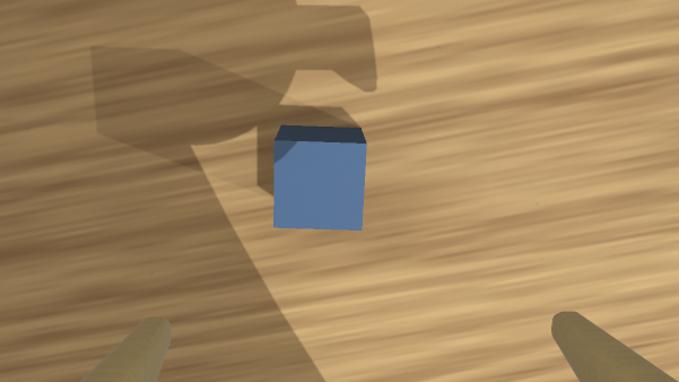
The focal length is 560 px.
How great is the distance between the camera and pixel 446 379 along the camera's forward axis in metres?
0.299

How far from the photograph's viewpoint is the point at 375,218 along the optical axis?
10.74 inches

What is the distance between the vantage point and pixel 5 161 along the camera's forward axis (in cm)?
26.0

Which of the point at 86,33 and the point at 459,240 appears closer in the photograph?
the point at 86,33

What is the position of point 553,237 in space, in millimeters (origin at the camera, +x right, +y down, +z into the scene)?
(105, 23, 278)

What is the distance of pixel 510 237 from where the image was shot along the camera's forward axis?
0.277 meters

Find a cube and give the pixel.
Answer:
[319,178]

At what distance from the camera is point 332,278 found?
28.1cm

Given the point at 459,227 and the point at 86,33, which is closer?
the point at 86,33

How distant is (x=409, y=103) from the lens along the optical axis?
0.845ft

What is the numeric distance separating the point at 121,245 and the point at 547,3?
0.227m

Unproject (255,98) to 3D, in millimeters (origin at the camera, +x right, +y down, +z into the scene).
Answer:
(-38, -42, 255)

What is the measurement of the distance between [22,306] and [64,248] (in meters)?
0.041

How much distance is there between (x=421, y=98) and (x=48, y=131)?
17.3 centimetres

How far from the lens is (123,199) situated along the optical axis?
26.7 cm

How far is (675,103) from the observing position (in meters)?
0.261

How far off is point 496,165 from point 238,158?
12.2 centimetres
